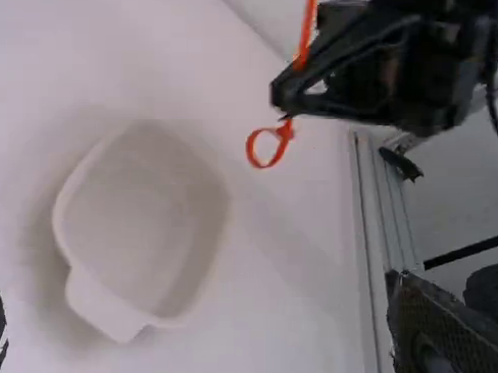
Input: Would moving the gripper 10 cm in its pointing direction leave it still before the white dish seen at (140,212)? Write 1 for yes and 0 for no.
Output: 1
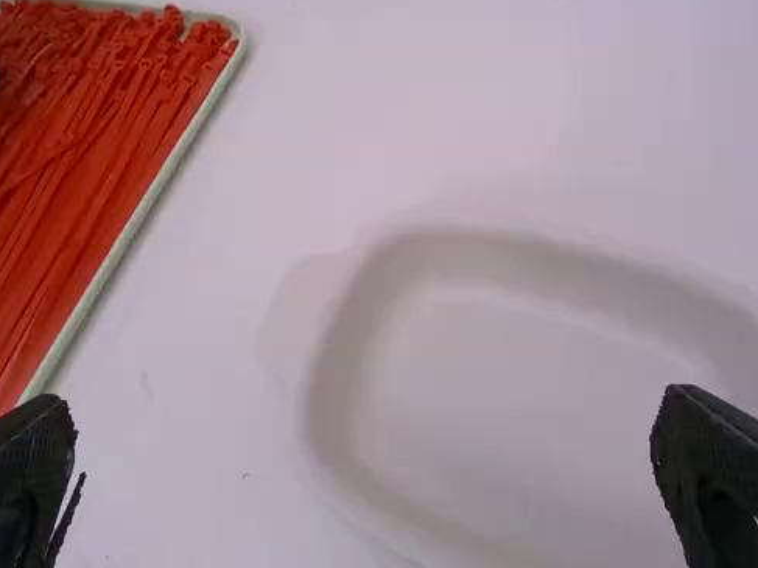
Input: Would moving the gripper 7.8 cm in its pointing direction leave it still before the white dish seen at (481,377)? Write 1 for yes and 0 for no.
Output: 1
